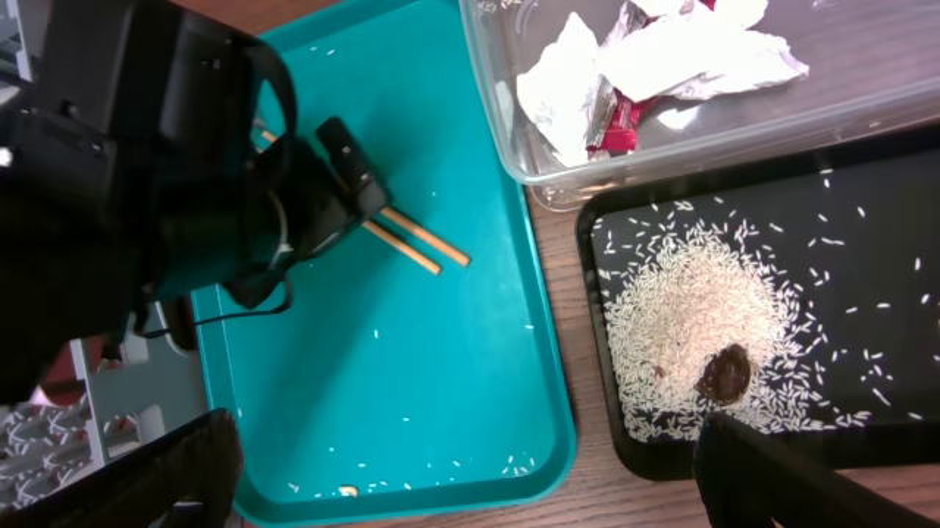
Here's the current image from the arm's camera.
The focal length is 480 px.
### Side of the teal tray at x=400, y=379 with respect to the end effector: left or right?
The answer is left.

### What left/right and up/down correction puts the black tray at x=886, y=166 dead ahead of the jaws?
Needs 26.6 cm to the right and 0.2 cm up to point at the black tray at x=886, y=166.

### how far do I still have to push forward to be even with the black tray at x=886, y=166
22.9 cm from the fingertips.

### How far does the hand need to go straight ahead to be even with the teal tray at x=400, y=379?
Around 23.6 cm forward.

